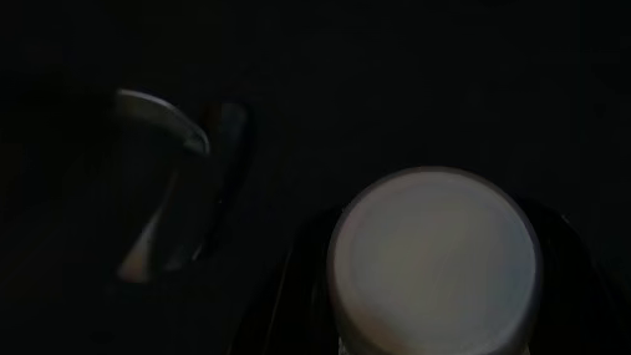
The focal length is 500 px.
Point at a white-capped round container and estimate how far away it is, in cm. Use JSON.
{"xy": [434, 259], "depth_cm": 7.7}
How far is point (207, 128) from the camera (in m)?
0.607
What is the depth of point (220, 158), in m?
0.614
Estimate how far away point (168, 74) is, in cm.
59.5
